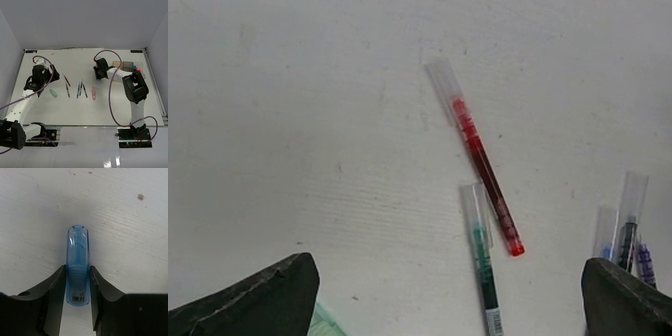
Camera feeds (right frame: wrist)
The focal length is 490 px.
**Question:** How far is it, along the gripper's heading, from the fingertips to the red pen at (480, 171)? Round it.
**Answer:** 15 cm.

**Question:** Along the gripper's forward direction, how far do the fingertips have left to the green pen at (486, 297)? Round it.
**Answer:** 8 cm.

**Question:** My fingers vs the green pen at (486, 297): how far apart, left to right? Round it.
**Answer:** Right by 2 cm.

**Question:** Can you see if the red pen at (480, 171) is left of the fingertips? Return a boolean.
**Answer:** False

